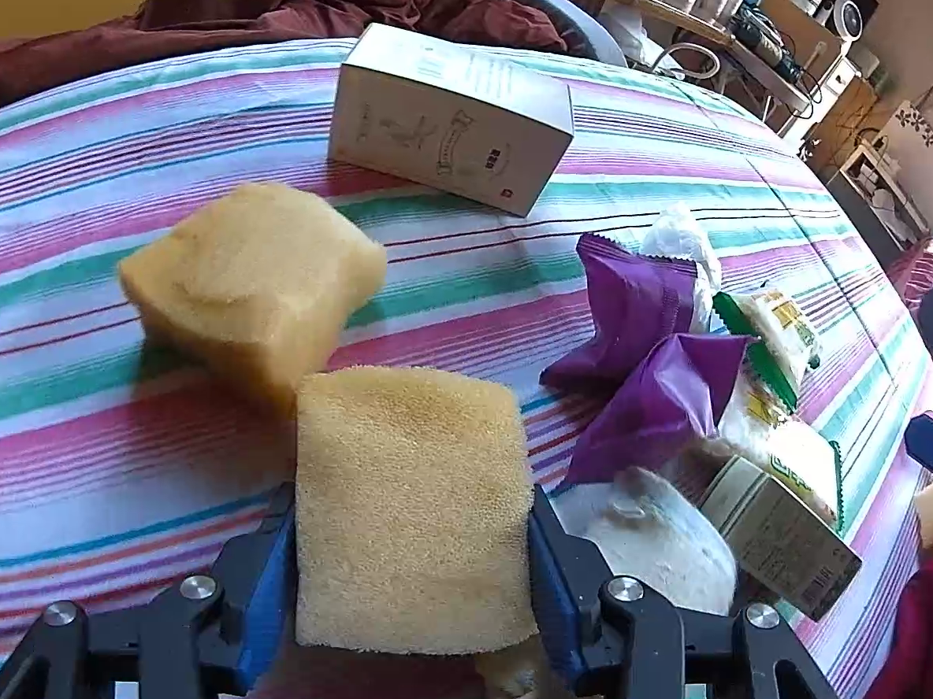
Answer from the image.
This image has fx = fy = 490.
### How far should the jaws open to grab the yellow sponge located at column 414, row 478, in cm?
5.1cm

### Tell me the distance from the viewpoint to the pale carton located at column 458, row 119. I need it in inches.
6.8in

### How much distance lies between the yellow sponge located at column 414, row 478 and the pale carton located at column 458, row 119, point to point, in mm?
143mm

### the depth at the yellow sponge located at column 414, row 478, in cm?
10.2cm

